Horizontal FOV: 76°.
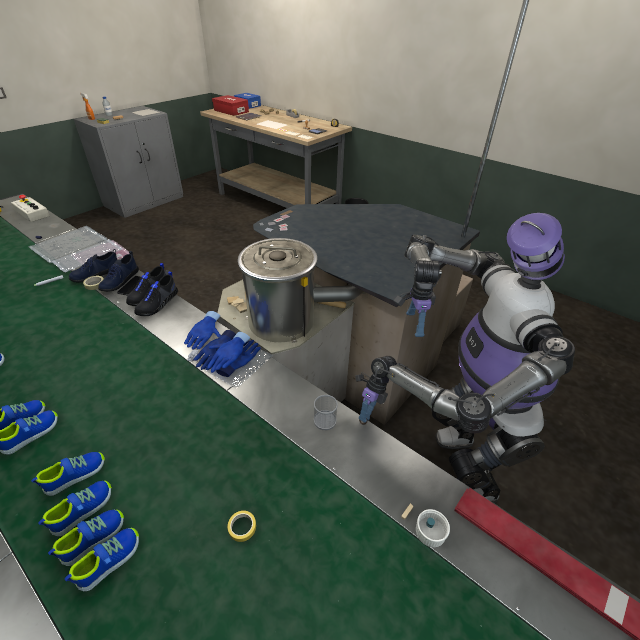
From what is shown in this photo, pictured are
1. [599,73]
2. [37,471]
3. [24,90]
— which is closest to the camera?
[37,471]

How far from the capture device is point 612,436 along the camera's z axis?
234.9 centimetres

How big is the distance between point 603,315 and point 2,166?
5.311 meters

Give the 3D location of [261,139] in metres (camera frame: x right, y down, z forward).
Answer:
(-0.569, -1.755, 3.980)

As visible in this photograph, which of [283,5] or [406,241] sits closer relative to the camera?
[406,241]

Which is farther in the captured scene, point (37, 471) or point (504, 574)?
point (37, 471)

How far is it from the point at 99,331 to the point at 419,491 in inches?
58.85

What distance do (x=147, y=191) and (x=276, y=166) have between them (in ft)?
4.870

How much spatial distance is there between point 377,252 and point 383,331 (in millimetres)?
382

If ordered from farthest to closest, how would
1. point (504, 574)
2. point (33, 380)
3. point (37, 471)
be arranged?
point (33, 380), point (37, 471), point (504, 574)

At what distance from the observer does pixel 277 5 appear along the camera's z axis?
3.837m

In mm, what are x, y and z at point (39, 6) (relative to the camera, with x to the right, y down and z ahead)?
(-2369, -2648, 3457)

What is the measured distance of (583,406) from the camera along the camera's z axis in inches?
98.91

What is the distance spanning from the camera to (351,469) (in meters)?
1.336

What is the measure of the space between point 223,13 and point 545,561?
17.256 ft

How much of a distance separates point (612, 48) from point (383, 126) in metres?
1.730

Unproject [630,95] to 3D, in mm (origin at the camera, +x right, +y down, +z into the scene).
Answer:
(1943, -1405, 2561)

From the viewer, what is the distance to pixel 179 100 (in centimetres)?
472.5

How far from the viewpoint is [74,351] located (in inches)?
68.34

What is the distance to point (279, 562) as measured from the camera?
112.3 cm

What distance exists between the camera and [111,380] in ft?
5.300

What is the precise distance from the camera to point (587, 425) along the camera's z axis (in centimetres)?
240.5

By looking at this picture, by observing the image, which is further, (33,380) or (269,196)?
(269,196)
